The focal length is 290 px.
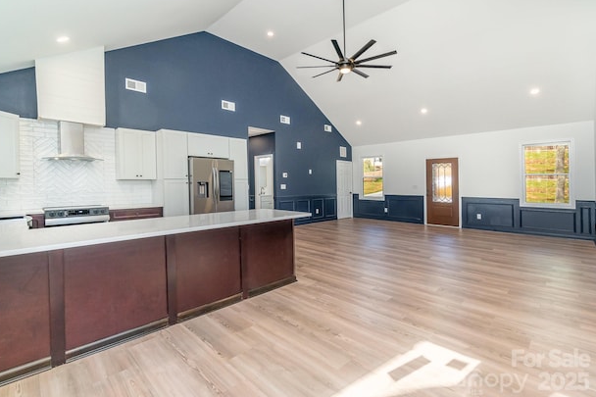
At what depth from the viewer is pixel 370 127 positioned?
8795 mm

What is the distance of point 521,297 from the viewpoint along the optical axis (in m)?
3.03

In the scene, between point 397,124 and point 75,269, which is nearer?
point 75,269

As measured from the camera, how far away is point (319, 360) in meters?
2.01

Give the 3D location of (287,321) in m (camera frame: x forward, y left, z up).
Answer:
(2.61, 0.09, -1.11)

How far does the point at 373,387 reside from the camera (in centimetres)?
172

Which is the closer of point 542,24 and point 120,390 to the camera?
point 120,390

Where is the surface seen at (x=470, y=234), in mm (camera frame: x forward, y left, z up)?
(6708, -3995, -844)

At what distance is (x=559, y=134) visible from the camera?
20.5 feet

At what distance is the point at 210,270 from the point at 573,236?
7420 mm

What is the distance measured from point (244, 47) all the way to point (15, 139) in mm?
4793

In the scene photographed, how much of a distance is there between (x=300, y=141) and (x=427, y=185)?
387 cm

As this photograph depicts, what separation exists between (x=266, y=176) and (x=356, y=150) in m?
3.57

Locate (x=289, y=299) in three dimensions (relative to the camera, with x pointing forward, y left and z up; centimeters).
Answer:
(310, 9, -108)

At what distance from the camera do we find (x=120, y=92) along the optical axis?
4.94 m

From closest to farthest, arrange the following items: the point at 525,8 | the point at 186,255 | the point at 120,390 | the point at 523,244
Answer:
the point at 120,390, the point at 186,255, the point at 525,8, the point at 523,244

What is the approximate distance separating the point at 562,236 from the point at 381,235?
379 centimetres

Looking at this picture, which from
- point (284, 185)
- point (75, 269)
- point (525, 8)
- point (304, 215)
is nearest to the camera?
point (75, 269)

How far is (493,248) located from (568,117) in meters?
3.41

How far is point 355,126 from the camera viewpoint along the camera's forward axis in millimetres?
9030

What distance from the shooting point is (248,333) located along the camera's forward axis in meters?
2.40

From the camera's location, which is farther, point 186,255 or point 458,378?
point 186,255

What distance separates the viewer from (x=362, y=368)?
6.28 ft
